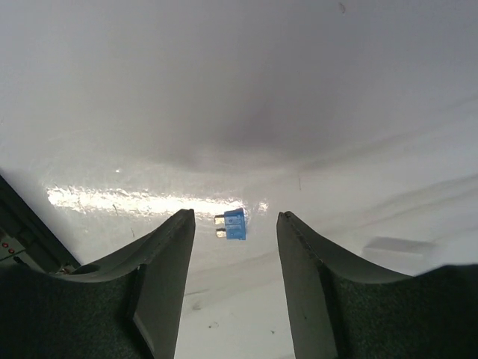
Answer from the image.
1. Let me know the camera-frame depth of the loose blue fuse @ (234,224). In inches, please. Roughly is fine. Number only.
7
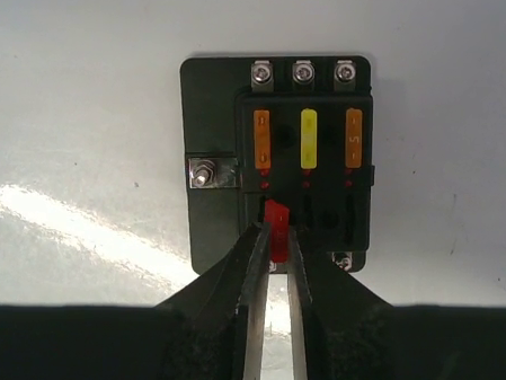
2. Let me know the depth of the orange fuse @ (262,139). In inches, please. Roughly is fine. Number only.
6
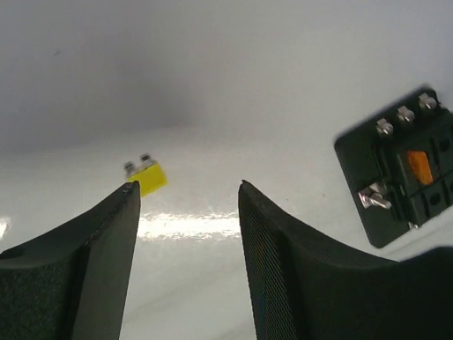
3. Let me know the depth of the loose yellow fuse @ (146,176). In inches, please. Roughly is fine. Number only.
7
